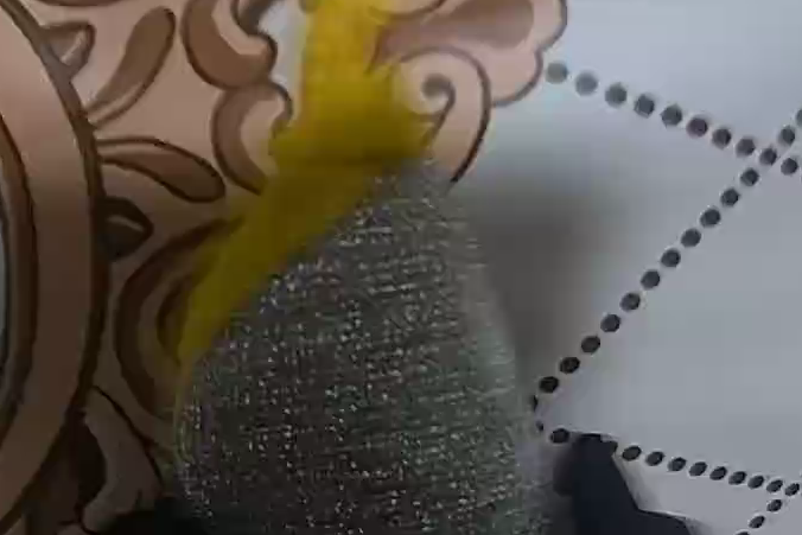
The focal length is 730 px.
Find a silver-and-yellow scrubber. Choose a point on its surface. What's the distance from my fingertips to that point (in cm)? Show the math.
Where the fingertips would meet: pixel (395, 463), depth ~ 12.9 cm
Silver-and-yellow scrubber: pixel (388, 452), depth ~ 9.0 cm
Ahead = object depth - fingertip depth = 9.0 - 12.9 = -3.9 cm
Right of the fingertips ~ -0.1 cm
Down from the fingertips ~ -1.3 cm
Straight-line distance = sqrt(ahead**2 + right**2 + down**2) = sqrt((-3.9)**2 + (-0.1)**2 + (-1.3)**2) = 4.1 cm
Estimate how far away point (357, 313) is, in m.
0.090
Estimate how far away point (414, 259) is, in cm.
9.1
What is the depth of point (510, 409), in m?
0.095
